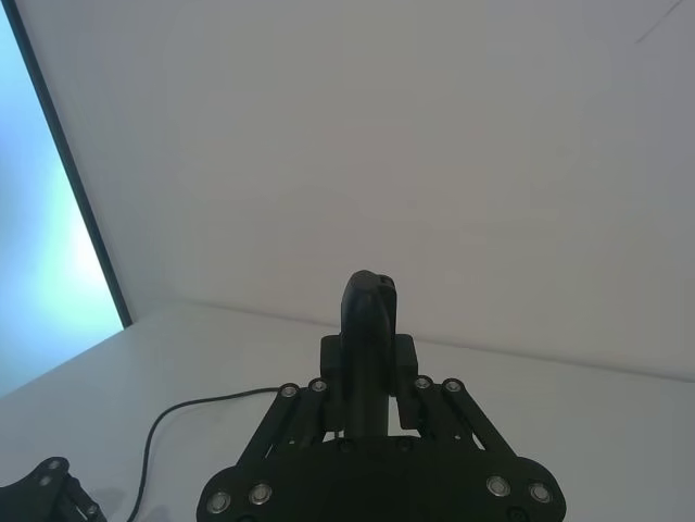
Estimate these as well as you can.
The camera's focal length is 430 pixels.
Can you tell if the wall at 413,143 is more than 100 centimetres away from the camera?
no
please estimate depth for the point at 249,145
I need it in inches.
The camera is 23.1 inches from the point at 249,145.
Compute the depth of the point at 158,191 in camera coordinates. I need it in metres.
I'd say 0.712 metres.
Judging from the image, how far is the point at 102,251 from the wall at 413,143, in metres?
About 0.688 metres.
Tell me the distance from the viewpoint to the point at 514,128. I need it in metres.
Close to 0.432 metres.
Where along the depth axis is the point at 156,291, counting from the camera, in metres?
Its depth is about 0.845 metres.
